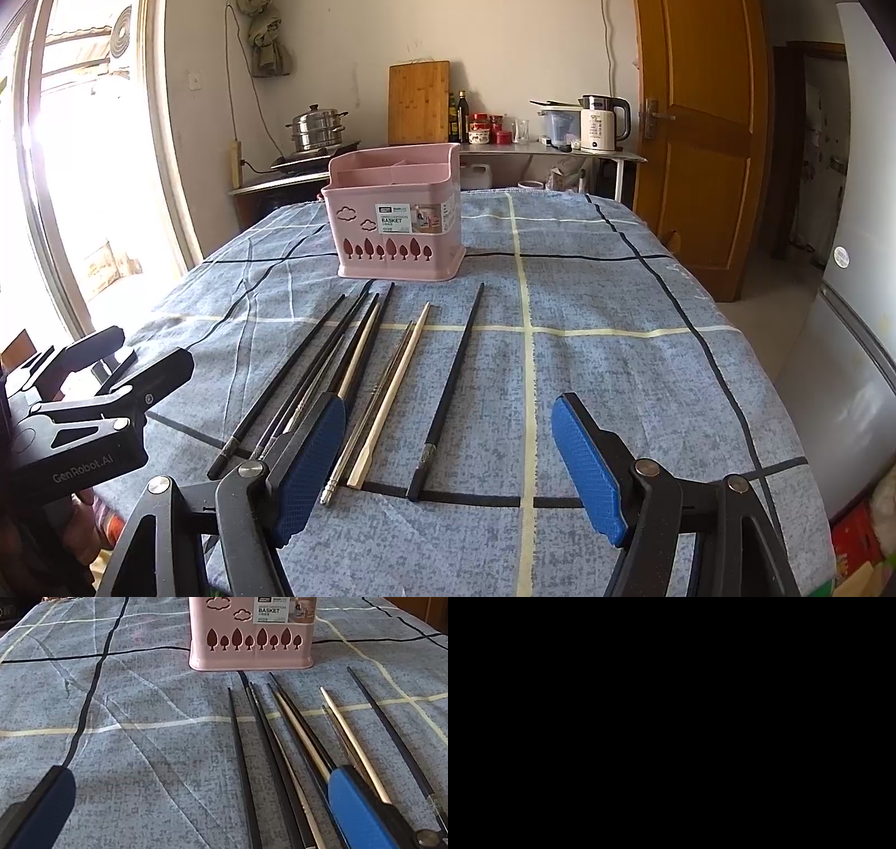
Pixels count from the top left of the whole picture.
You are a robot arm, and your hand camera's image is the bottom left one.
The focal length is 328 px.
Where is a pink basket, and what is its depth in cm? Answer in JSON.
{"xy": [250, 619], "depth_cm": 34.9}
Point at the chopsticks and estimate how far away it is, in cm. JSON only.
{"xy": [289, 789], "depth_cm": 21.4}
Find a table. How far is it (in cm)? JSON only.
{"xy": [98, 736], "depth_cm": 27.0}
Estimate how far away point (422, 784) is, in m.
0.198
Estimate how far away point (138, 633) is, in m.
0.467
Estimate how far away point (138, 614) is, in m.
0.550
